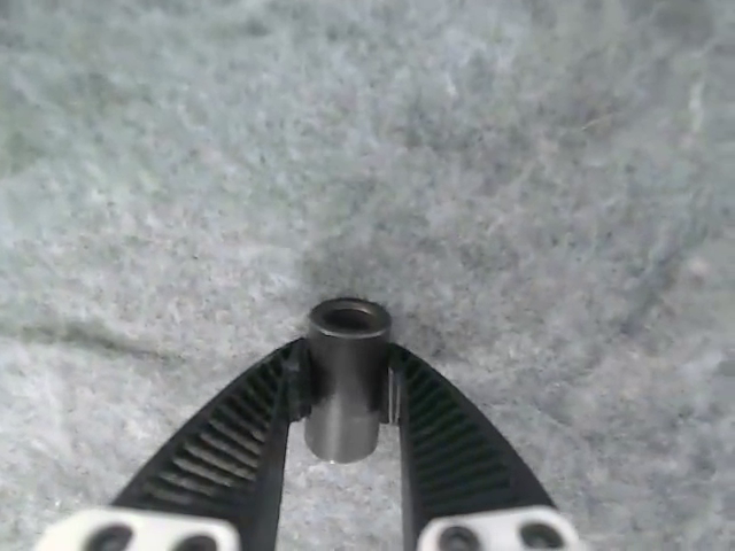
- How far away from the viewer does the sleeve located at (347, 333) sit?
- about 4.2 inches
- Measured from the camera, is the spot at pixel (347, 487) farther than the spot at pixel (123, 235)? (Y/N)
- Y
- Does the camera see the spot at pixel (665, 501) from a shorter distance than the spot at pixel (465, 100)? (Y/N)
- N
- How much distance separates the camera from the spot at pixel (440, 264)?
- about 4.5 inches
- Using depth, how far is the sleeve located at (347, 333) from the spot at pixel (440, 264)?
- about 1.0 inches
